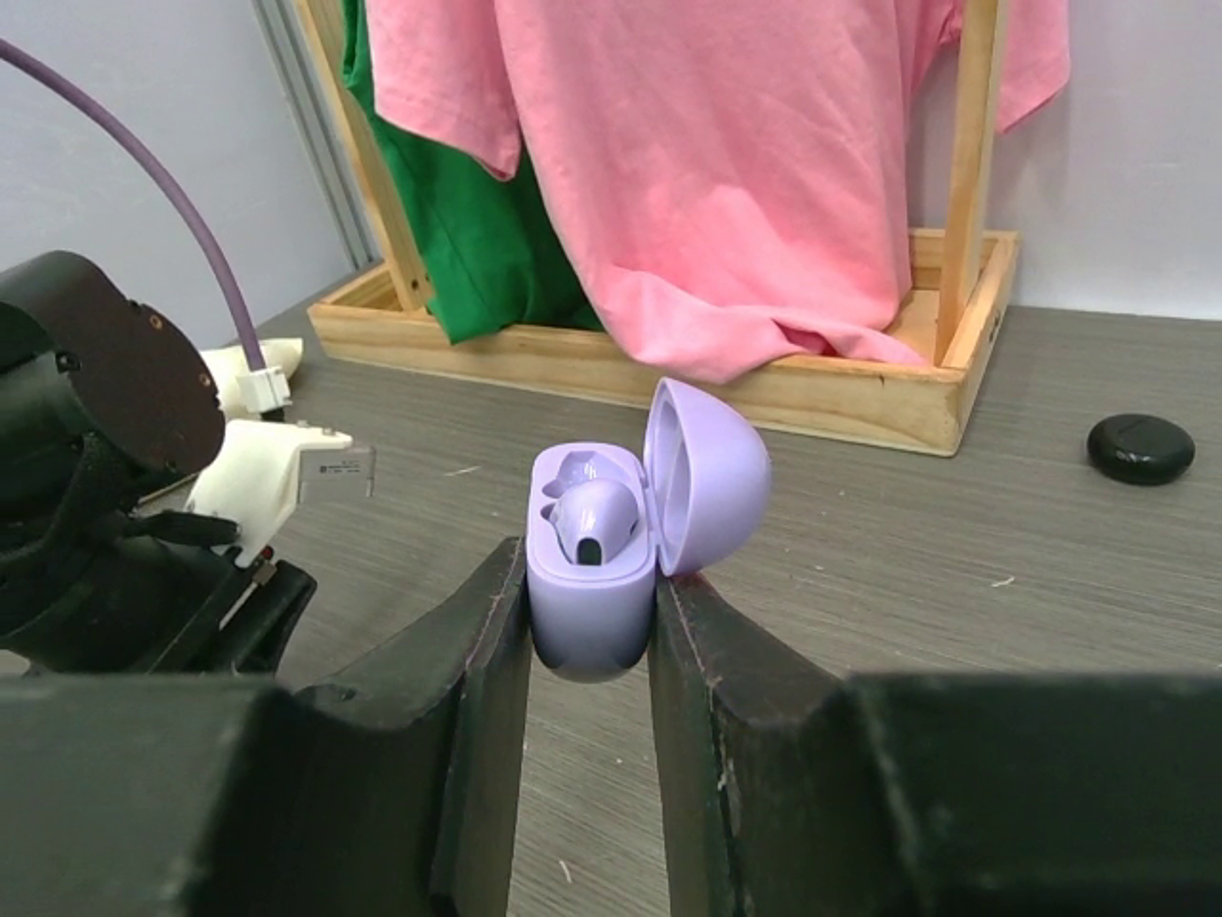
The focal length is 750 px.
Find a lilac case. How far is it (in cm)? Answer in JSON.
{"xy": [701, 488], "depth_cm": 10.8}
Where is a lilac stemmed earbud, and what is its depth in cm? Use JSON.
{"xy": [596, 516], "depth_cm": 11.5}
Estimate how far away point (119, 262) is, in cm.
75.1
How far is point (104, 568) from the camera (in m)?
0.244
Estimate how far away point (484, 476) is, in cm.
51.8
